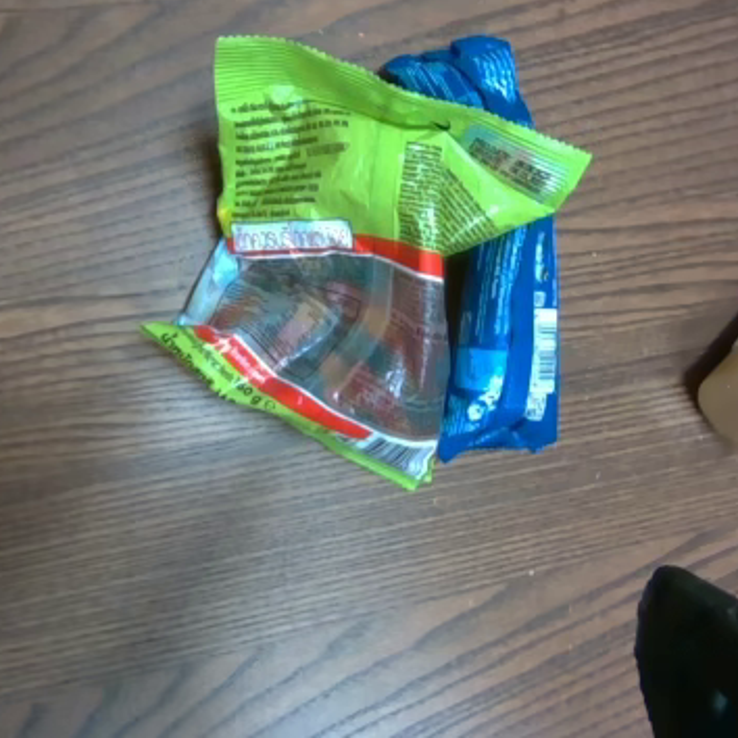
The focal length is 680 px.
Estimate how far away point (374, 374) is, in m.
0.267
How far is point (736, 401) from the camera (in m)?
0.316
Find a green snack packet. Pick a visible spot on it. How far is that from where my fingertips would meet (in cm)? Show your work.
Where the fingertips would meet: at (265, 605), depth: about 9.5 cm
Green snack packet: at (382, 176), depth: about 24.6 cm
Forward = object depth - fingertip depth = 24.6 - 9.5 = 15.1 cm
Right of the fingertips: about 4.1 cm
Down from the fingertips: about -10.3 cm
Straight-line distance = sqrt(forward^2 + right^2 + down^2) = sqrt(15.1^2 + 4.1^2 + (-10.3)^2) = 18.7 cm
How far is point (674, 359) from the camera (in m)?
0.334
